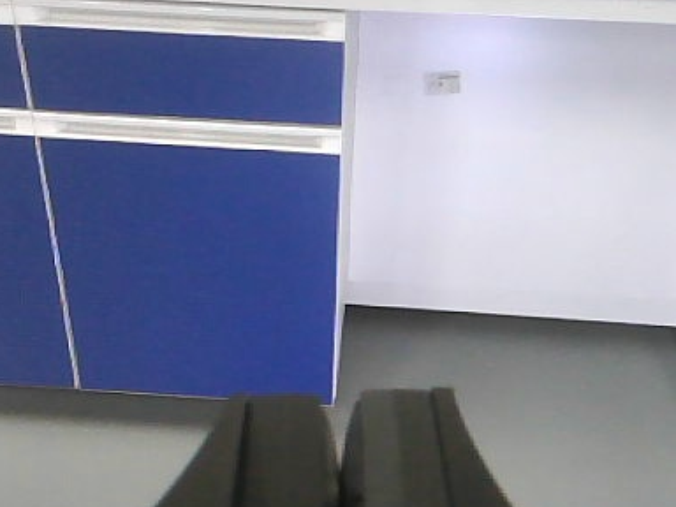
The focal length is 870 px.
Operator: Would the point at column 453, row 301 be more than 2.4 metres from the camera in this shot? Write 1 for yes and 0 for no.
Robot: 0
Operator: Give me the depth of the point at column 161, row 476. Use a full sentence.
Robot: The point at column 161, row 476 sits 1.28 metres from the camera.
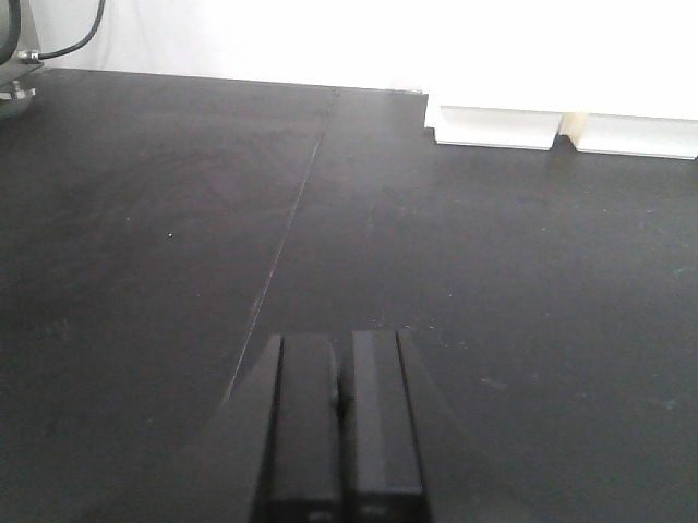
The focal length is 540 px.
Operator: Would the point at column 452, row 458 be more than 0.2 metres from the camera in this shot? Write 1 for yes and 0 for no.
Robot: 0
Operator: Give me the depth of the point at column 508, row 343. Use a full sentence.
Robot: The point at column 508, row 343 sits 0.34 metres from the camera.
